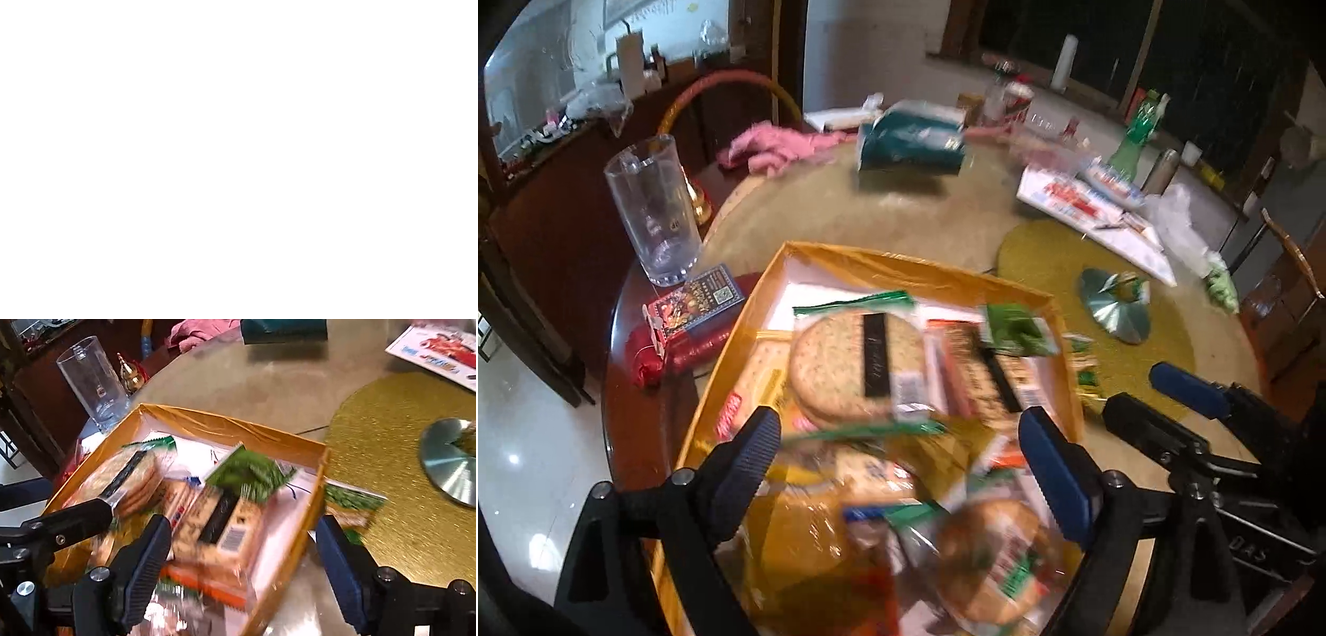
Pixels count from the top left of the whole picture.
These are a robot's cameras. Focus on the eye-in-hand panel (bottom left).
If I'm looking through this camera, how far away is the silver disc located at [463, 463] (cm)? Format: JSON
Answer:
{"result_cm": 21.1}
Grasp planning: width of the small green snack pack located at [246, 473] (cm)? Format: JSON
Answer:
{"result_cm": 4.9}
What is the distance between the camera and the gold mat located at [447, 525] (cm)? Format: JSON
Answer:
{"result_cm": 18.5}
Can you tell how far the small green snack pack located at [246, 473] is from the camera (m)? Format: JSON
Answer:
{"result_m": 0.200}
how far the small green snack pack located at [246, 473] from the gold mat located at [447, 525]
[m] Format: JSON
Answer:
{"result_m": 0.184}
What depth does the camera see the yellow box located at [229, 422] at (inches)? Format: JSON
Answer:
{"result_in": 10.1}
